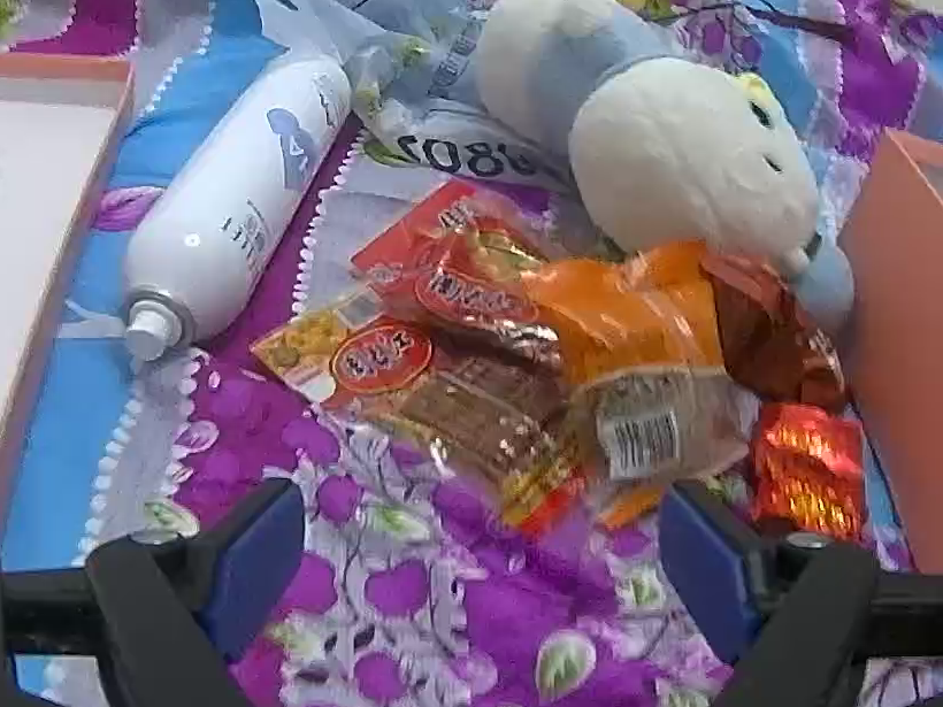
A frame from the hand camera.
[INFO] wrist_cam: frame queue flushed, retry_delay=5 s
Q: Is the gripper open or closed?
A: The gripper is open.
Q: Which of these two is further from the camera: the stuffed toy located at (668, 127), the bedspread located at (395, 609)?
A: the stuffed toy
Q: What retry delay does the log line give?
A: 5 s
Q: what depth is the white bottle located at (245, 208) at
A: approximately 37.1 centimetres
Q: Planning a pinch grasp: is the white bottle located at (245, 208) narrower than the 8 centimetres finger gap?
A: yes
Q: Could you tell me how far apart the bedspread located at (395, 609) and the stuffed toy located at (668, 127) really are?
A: approximately 24.9 centimetres
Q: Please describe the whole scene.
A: Several shiny snack packets lie on a colourful patterned cloth, with a white can to the left and a cream and light blue plush toy behind them. Pinkish-orange boxes stand at the left and right edges. Two dark gripper fingers with blue pads reach in from the bottom corners.
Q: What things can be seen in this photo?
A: Snack packets, a white spray can, a plush toy, clear plastic packaging, boxes and a patterned cloth
